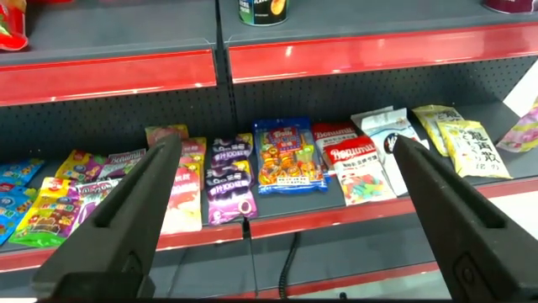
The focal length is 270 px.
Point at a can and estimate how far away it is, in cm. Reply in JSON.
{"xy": [262, 13], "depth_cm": 32.2}
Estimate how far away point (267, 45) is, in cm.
29.9
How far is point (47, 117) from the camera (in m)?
0.660
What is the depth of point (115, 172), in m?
0.691
